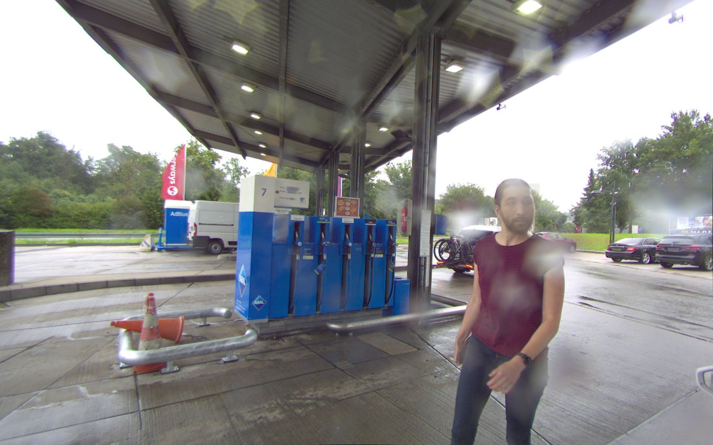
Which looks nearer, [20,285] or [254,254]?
[254,254]

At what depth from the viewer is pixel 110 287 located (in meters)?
7.73

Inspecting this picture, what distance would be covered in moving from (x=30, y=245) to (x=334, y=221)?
67.5 feet

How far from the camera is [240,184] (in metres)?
4.74

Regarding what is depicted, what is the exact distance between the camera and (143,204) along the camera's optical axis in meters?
39.2

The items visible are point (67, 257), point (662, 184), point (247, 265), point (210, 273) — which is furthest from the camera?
point (662, 184)

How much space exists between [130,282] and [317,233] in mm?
5687

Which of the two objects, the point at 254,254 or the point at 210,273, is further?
the point at 210,273

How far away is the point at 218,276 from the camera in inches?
365

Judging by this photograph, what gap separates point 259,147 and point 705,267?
2277cm

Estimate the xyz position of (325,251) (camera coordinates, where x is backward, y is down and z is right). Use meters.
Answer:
(-5.16, 0.37, -0.48)

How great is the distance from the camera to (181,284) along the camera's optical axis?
27.2ft

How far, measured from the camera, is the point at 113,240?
21.8m

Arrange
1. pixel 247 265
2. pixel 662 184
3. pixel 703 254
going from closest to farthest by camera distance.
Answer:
pixel 247 265, pixel 703 254, pixel 662 184

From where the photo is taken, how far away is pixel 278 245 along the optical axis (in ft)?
15.6

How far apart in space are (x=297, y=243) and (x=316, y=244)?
360 mm

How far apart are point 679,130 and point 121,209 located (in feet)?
206

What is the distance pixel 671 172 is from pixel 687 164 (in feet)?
5.56

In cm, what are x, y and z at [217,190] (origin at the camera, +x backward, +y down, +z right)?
(-4231, -383, -1645)

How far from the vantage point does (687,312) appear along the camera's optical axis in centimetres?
672

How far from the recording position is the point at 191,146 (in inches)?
1616

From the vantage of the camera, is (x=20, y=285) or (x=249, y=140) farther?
(x=249, y=140)

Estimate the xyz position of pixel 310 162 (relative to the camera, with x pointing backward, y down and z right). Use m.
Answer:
(-23.26, -3.85, -3.10)
